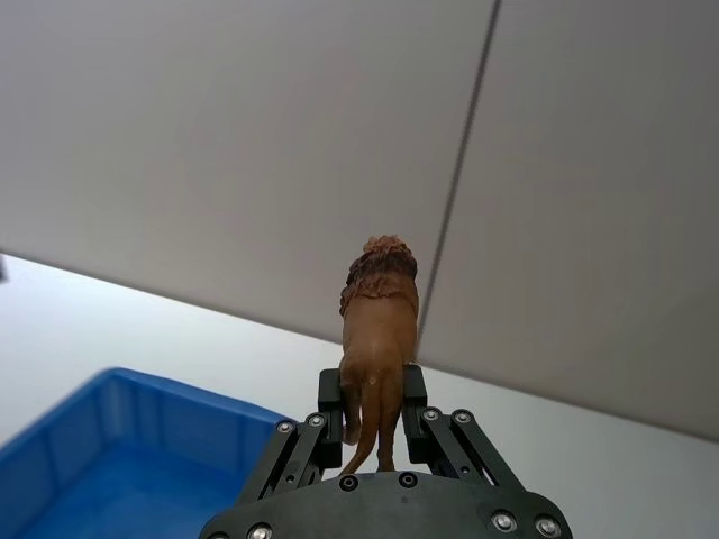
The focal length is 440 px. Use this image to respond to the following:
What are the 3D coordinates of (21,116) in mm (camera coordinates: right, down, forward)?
(-445, -205, 584)

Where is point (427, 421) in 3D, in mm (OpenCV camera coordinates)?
(24, 50, 146)

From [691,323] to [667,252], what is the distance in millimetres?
87

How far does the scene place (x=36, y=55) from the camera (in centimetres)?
54.4

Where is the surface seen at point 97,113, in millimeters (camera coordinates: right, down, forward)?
(-328, -198, 554)

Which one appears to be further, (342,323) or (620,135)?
(342,323)

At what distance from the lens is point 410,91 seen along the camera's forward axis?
0.452 metres

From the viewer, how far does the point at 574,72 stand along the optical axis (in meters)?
0.408

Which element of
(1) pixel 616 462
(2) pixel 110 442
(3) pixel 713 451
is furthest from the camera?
(3) pixel 713 451

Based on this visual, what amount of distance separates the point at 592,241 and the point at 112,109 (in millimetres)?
583

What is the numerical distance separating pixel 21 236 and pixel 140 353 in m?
0.336

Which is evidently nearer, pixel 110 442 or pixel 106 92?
pixel 110 442

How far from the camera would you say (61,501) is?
0.330 meters

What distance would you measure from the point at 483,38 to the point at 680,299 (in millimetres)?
334

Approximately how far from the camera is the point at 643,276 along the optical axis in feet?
1.509

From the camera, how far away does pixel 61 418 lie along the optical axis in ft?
1.053

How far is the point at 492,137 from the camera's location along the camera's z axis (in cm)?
44.8

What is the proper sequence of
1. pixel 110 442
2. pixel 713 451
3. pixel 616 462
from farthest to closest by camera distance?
pixel 713 451
pixel 616 462
pixel 110 442

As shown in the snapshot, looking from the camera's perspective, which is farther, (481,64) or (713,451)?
(713,451)

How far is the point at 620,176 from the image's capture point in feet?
1.410

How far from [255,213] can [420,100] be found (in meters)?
0.239

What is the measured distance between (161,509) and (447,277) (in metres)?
0.360

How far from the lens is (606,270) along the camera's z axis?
468 millimetres
